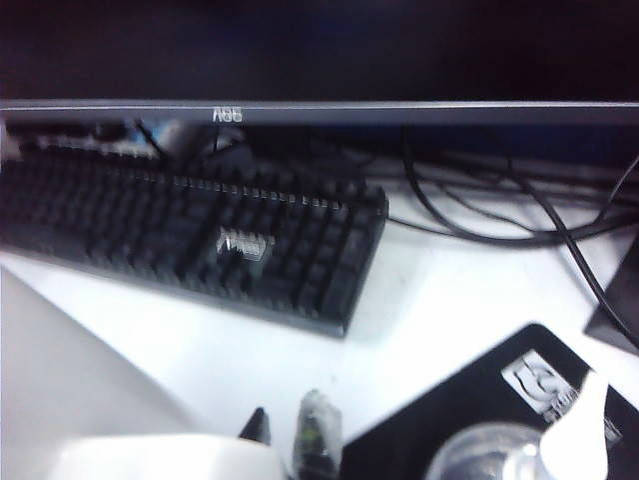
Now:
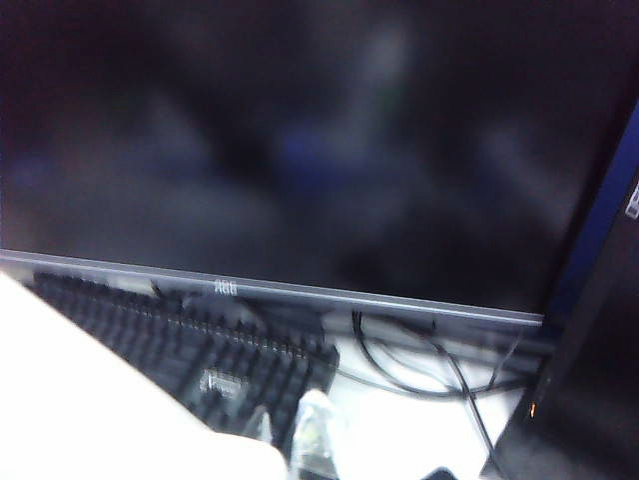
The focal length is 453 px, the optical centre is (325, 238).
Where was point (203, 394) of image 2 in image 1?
[220, 256]
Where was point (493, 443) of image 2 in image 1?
[603, 291]
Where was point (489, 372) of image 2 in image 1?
[591, 210]
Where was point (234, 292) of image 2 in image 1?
[238, 116]
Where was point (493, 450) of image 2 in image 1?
[605, 298]
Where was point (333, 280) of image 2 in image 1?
[373, 77]
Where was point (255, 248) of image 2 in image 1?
[255, 38]
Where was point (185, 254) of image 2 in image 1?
[163, 65]
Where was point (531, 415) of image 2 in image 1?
out of view
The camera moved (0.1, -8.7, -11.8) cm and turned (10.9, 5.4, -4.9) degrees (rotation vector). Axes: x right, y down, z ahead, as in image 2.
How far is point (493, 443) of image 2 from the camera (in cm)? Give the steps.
Same point in image 1: (603, 291)
Lens distortion: small
Without the rotation = (603, 291) rotated by (-10.9, -5.4, 4.9) degrees = (549, 398)
Parallax in x = 549 - 493 = 56 px
Pixels from centre = 549 - 325 = 224 px
Depth = (focal length * move right - pixels from centre * move ahead) / parallax = (453 * 0.1 - 224 * (-11.8)) / 56 = (45.3 - (-2643.2)) / 56 = 2688.5 / 56 = 48.0 cm
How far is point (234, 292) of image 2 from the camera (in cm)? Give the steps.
Same point in image 1: (238, 116)
Lens distortion: small
Without the rotation = (238, 116) rotated by (-10.9, -5.4, 4.9) degrees = (204, 195)
Parallax in y = 195 - 292 = -97 px
Pixels from centre = 195 - 238 = -43 px
Depth = (focal length * move down - pixels from centre * move ahead) / parallax = (453 * (-8.7) - (-43) * (-11.8)) / (-97) = (-3941.1 - 507.4) / (-97) = -4448.5 / (-97) = 45.9 cm
